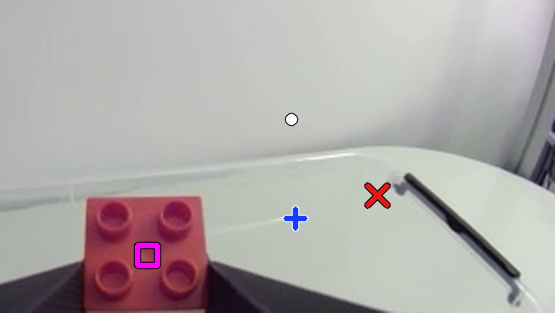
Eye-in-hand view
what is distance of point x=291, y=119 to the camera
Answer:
64.3 cm
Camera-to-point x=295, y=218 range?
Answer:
29.0 cm
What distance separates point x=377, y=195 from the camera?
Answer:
29.0 cm
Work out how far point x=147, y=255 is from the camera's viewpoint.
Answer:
9.8 cm
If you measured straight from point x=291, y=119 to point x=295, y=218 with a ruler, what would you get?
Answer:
36.7 cm
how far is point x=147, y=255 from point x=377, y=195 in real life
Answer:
21.7 cm
